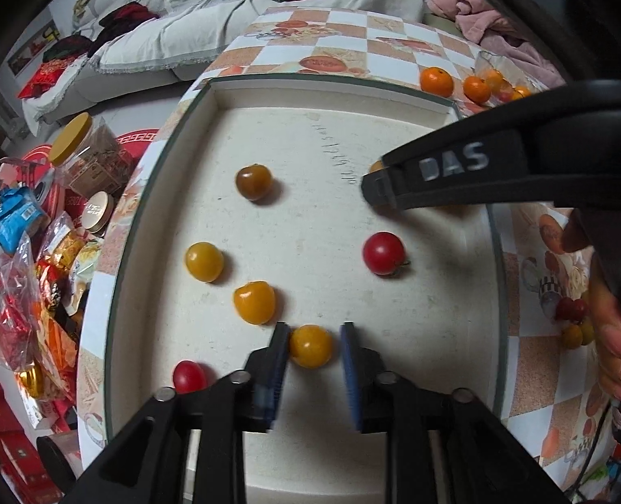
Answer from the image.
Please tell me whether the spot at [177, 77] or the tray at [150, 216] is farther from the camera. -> The spot at [177, 77]
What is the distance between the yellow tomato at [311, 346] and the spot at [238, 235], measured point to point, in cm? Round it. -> Roughly 8 cm
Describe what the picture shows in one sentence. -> A black gripper reaches over a white tray holding small red, yellow and brownish tomatoes on a table with a checkered cloth, with snack packages to the left and a covered sofa in the background.
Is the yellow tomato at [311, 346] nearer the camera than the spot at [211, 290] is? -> Yep
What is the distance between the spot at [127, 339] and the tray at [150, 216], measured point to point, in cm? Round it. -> Roughly 7 cm
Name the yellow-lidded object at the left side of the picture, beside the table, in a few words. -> A clear plastic jar
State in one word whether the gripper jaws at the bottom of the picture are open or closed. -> Open
